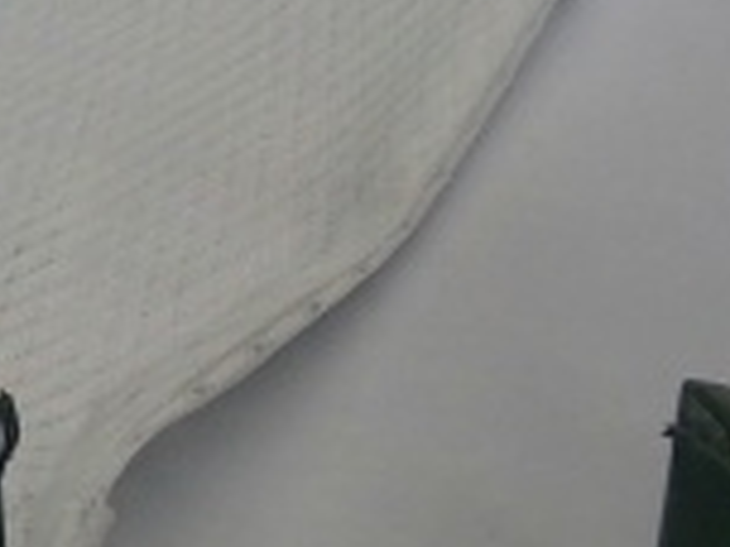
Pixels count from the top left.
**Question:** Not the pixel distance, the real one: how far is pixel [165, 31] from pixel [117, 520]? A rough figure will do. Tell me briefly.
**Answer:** Pixel [165, 31] and pixel [117, 520] sit about 5 in from each other.

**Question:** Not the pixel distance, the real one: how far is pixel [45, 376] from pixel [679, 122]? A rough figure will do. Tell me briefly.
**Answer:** Pixel [45, 376] and pixel [679, 122] sit about 5 in from each other.

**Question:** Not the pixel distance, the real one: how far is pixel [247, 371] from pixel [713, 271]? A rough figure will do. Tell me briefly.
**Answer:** Pixel [247, 371] and pixel [713, 271] sit about 3 in from each other.

